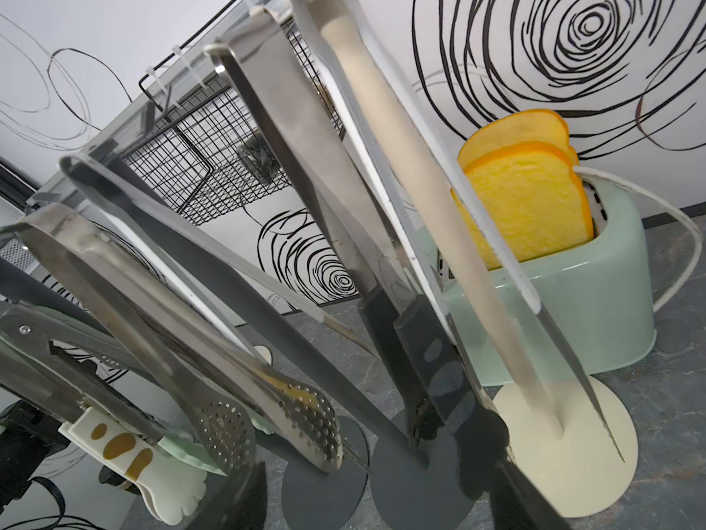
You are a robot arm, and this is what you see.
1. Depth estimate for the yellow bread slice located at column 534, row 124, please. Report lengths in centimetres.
29.6
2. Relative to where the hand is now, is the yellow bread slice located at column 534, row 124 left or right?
right
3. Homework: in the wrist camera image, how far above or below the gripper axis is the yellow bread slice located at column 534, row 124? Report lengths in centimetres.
6.3 up
